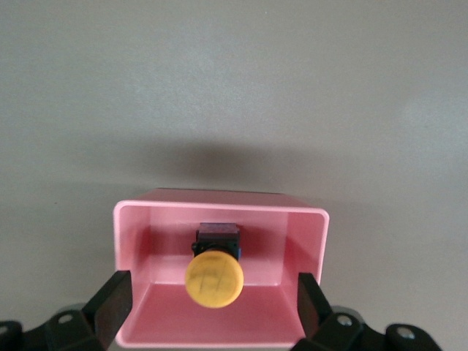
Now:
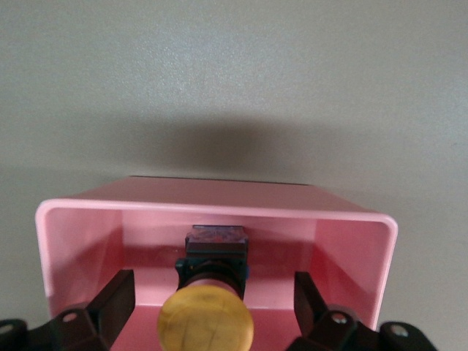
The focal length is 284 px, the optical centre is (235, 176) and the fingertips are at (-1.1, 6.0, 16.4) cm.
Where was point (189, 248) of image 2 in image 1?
[199, 236]
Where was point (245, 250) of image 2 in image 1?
[237, 237]
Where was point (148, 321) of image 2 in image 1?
[168, 295]
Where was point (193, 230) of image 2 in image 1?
[201, 226]
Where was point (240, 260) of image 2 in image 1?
[234, 243]
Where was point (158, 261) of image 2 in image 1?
[176, 249]
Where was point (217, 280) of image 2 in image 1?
[220, 251]
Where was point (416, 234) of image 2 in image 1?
[359, 229]
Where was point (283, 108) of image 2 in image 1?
[262, 135]
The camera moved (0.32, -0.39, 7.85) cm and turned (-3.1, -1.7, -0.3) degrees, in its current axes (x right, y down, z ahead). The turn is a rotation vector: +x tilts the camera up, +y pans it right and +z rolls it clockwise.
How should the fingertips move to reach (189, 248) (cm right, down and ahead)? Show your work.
Match in image 1: (199, 236)
Lens distortion: small
Corrected for the turn = (199, 236) rotated by (3.1, 1.7, 0.3) degrees = (208, 220)
Parallax in y = 220 - 248 = -28 px
Pixels from centre = 220 - 176 = 44 px
Depth = (focal length * move down - pixels from centre * move ahead) / parallax = (284 * (-0.39) - 44 * 7.85) / (-28) = (-110.76 - 345.4) / (-28) = -456.16 / (-28) = 16.3 cm
Right of the camera = (x - centre x) * depth / focal length = (189 - 235) * 16.3 / 284 = -2.6 cm
Down from the camera = (y - centre y) * depth / focal length = (248 - 176) * 16.3 / 284 = 4.1 cm
Offset = (right, down, depth) - fingertips = (-2.6, 4.1, 16.3) - (-1.1, 6.0, 16.4) = (-1.5, -1.9, -0.1) cm
Is that point where the fingertips would close? no
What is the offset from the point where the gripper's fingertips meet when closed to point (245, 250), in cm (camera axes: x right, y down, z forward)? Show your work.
Match in image 1: (237, 237)
Lens distortion: small
Corrected for the turn = (237, 237) rotated by (3.1, 1.7, 0.3) degrees = (245, 221)
Parallax in y = 221 - 250 = -29 px
Pixels from centre = 221 - 176 = 45 px
Depth = (focal length * move down - pixels from centre * move ahead) / parallax = (284 * (-0.39) - 45 * 7.85) / (-29) = (-110.76 - 353.25) / (-29) = -464.01 / (-29) = 16.0 cm
Right of the camera = (x - centre x) * depth / focal length = (245 - 235) * 16.0 / 284 = 0.6 cm
Down from the camera = (y - centre y) * depth / focal length = (250 - 176) * 16.0 / 284 = 4.2 cm
Offset = (right, down, depth) - fingertips = (0.6, 4.2, 16.0) - (-1.1, 6.0, 16.4) = (1.7, -1.8, -0.4) cm
Is that point where the fingertips would close? no
